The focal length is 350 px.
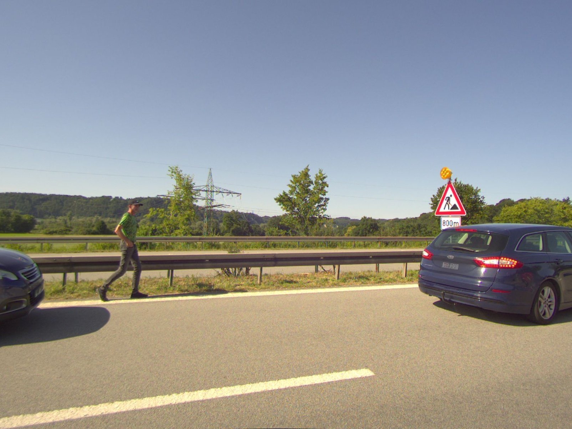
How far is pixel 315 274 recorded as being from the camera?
9.09 metres

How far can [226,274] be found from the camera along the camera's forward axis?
8253 millimetres

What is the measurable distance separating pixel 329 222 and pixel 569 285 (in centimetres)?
2128

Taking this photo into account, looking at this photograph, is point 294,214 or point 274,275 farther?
point 294,214

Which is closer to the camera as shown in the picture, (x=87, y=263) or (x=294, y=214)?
(x=87, y=263)

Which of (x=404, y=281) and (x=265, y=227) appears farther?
(x=265, y=227)

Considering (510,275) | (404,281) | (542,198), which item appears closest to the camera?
(510,275)

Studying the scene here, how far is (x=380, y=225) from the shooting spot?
28.4 m

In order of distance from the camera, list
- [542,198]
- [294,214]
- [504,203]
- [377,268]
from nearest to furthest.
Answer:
[377,268], [294,214], [542,198], [504,203]

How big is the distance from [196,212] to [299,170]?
9541 mm

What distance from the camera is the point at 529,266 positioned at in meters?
5.32

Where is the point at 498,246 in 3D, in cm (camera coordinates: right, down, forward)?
(317, 47, 530)

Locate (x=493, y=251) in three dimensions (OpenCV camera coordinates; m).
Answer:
(3.07, 0.53, 5.25)

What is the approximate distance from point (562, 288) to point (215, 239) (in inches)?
808

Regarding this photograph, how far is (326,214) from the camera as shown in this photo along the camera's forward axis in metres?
29.8

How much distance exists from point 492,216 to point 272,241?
33845mm

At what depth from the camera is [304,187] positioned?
97.6ft

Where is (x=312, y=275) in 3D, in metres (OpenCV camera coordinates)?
(0.65, 1.46, 8.84)

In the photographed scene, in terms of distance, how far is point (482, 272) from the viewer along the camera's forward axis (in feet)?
17.1

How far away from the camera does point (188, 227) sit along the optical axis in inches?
1019

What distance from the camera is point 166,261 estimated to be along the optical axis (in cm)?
712

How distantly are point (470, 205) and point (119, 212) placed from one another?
40568 mm

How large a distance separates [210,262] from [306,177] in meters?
23.8
